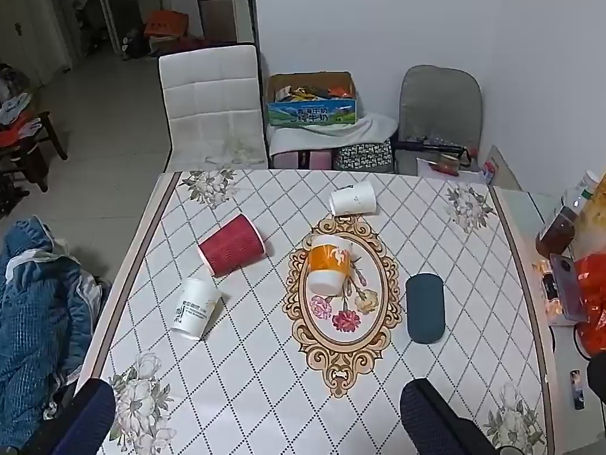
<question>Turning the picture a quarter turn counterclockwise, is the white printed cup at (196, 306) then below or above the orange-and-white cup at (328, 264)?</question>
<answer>below</answer>
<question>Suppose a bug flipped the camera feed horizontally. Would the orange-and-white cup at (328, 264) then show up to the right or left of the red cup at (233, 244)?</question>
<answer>left</answer>
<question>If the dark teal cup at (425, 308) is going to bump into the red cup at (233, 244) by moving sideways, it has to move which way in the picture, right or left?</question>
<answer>left</answer>
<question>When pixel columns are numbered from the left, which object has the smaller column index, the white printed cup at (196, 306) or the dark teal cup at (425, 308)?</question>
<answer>the white printed cup</answer>
